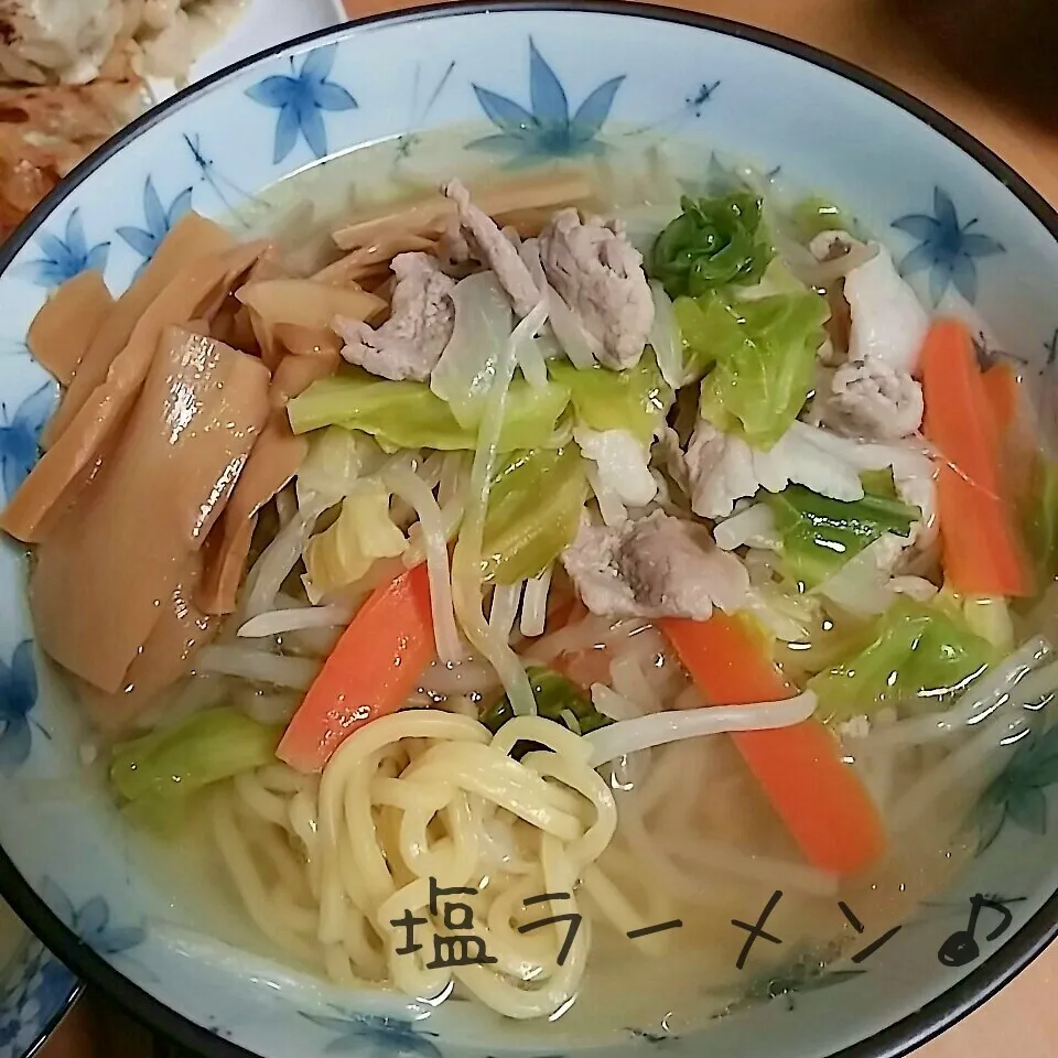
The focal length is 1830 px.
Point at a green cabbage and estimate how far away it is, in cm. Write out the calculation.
Pixel: (423, 412)
Edges: (287, 406), (558, 421)
Size in pixels = sqrt((558 - 287)^2 + (421 - 406)^2) = 271 px
True size ≈ 4.6 cm
Depth = focal length * true size / size in pixels = 1830 * 4.6 / 271 = 31.1 cm
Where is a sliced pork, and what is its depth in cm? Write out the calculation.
Pixel: (655, 570)
Edges: (562, 559), (747, 581)
Size in pixels = sqrt((747 - 562)^2 + (581 - 559)^2) = 186 px
True size ≈ 3.2 cm
Depth = focal length * true size / size in pixels = 1830 * 3.2 / 186 = 31.5 cm
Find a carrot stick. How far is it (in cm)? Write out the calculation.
Pixel: (968, 470)
Edges: (941, 320), (992, 595)
Size in pixels = sqrt((992 - 941)^2 + (595 - 320)^2) = 280 px
True size ≈ 5.0 cm
Depth = focal length * true size / size in pixels = 1830 * 5.0 / 280 = 32.7 cm
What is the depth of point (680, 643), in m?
0.32
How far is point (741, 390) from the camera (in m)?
0.32
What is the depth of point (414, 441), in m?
0.31
